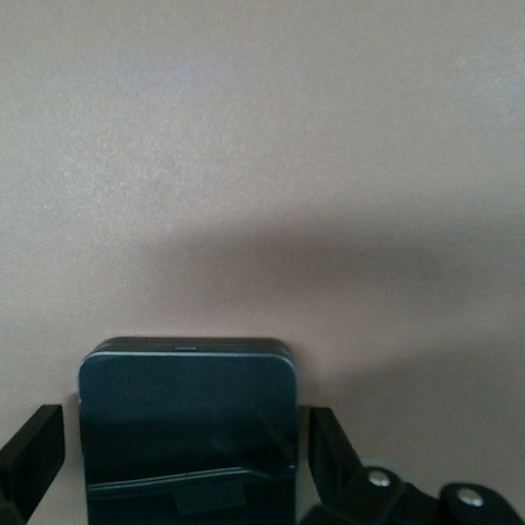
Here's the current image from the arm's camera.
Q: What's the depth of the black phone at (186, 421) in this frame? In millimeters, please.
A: 136
